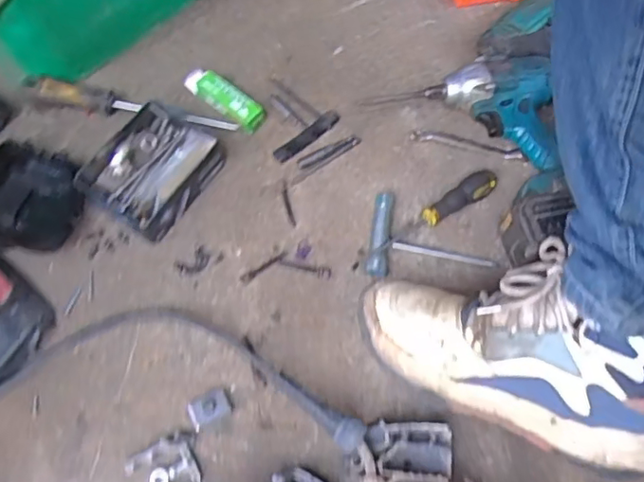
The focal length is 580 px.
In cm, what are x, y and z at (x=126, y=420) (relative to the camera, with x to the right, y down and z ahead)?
(-18.5, 17.0, 54.4)

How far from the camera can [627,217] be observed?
42.8cm

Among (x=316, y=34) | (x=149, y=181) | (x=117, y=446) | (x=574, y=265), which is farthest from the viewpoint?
(x=316, y=34)

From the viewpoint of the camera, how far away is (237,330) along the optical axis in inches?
23.10

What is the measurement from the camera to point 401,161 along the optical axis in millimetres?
659

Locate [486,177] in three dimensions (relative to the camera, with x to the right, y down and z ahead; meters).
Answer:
(0.176, -0.068, 0.619)

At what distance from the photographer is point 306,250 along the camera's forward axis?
0.612 m

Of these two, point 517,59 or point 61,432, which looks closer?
point 61,432

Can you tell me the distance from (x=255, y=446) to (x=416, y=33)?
1.753 ft

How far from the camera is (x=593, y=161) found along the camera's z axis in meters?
0.435

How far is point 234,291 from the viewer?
1.939 feet

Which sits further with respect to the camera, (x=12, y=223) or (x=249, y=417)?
(x=12, y=223)

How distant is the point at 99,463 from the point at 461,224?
1.420ft

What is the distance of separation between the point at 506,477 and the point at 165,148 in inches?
18.46

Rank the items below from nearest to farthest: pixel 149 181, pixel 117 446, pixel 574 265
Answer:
1. pixel 574 265
2. pixel 117 446
3. pixel 149 181

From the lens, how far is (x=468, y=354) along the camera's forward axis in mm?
481

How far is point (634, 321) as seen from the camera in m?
0.409

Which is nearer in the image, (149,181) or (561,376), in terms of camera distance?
(561,376)

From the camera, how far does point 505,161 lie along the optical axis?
663 millimetres

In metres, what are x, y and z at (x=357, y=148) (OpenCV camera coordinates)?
(0.041, -0.109, 0.676)

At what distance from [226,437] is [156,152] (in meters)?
0.300

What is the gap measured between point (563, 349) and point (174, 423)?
352mm

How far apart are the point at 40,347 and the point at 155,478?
0.172m
